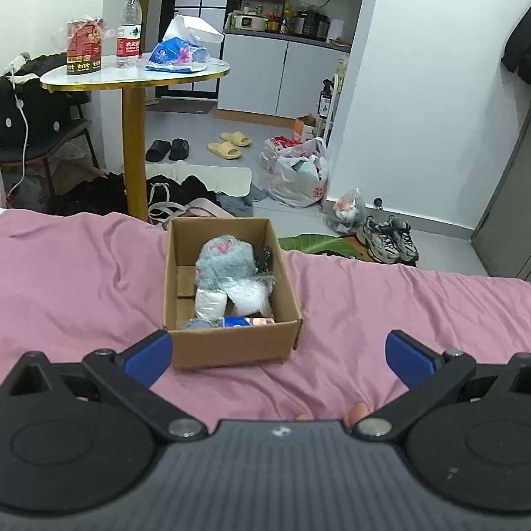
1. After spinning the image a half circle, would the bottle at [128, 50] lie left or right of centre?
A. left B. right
B
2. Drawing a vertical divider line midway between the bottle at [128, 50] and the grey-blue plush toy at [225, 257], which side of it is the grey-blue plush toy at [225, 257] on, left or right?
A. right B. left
A
